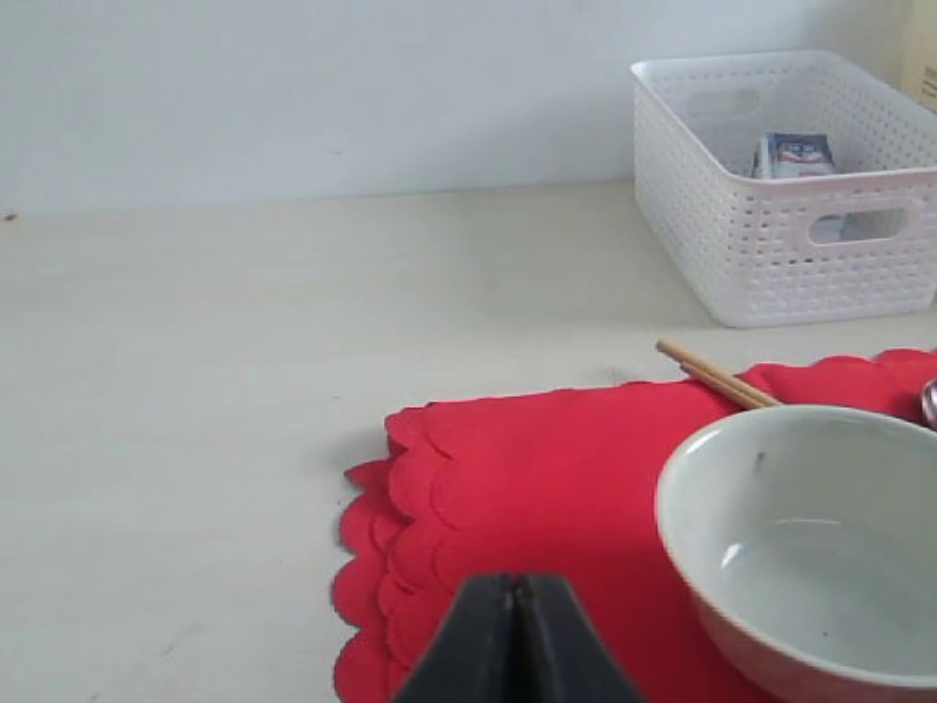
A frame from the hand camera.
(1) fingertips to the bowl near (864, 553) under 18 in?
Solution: yes
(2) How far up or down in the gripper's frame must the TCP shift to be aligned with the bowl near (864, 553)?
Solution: down: 4.2 in
